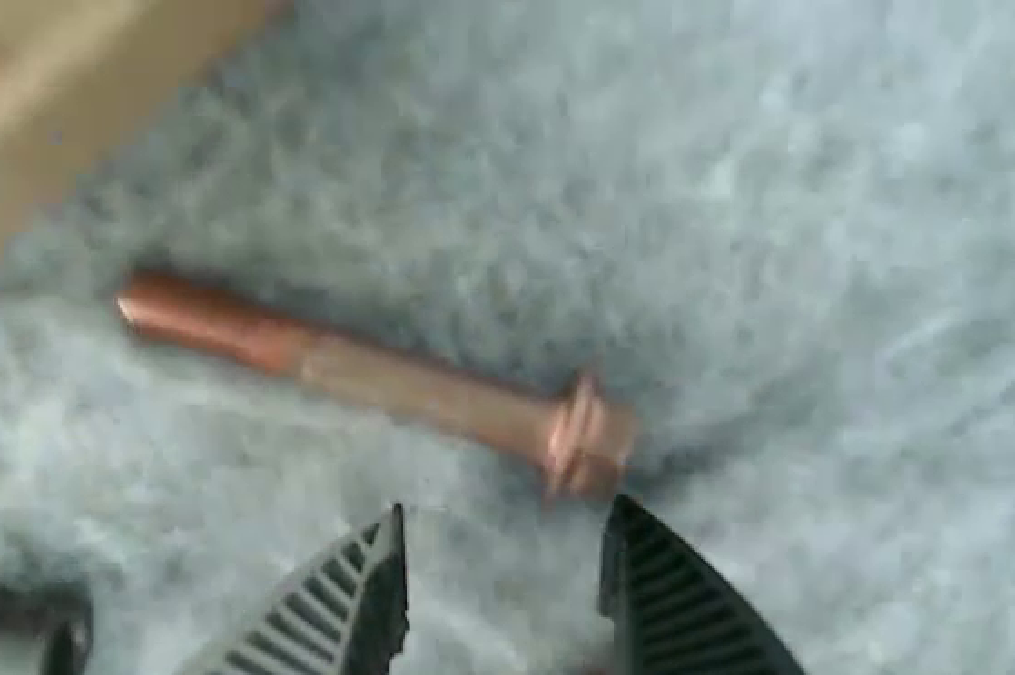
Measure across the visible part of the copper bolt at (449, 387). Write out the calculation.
Physical span ≈ 8.2 cm
Edges: (144, 270), (628, 456)
Span in the image = √((628 - 144)² + (456 - 270)²) = 519 px
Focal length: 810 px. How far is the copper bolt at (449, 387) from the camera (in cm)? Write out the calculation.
Depth = focal length · physical span / span in the image = 810 · 8.2 / 519 = 12.8 cm
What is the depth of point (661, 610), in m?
0.105
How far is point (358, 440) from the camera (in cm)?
13.6
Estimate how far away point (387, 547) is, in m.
0.116
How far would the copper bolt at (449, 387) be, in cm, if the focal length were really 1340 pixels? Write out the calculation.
Depth = focal length · physical span / span in the image = 1340 · 8.2 / 519 = 21.2 cm
